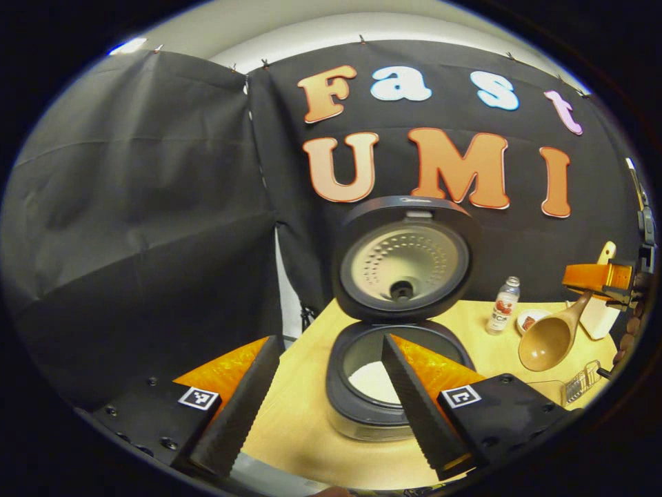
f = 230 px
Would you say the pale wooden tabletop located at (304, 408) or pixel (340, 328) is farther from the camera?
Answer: Pixel (340, 328)
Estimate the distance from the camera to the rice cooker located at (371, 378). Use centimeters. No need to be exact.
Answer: 35 cm
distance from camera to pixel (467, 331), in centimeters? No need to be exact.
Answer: 51 cm
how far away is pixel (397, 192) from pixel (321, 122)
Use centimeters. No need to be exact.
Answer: 50 cm
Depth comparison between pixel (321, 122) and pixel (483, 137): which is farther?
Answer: Pixel (321, 122)
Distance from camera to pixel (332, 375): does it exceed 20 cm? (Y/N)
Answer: Y
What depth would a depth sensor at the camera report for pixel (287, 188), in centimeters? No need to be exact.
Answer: 106 cm
